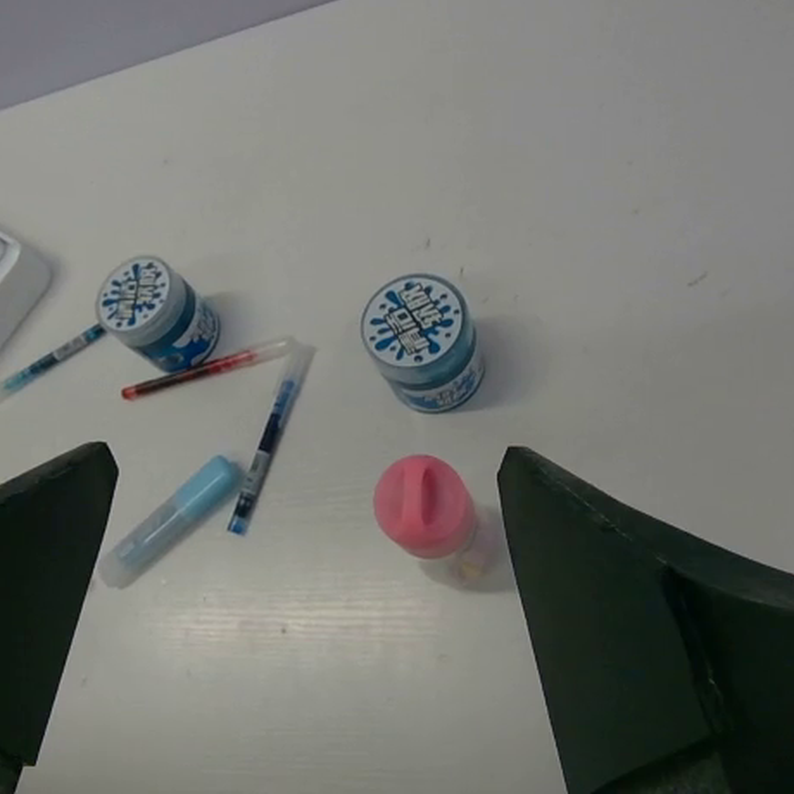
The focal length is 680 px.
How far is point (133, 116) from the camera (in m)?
0.667
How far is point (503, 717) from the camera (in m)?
0.361
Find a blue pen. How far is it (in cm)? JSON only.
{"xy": [301, 354], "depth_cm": 49.3}
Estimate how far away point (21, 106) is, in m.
0.741
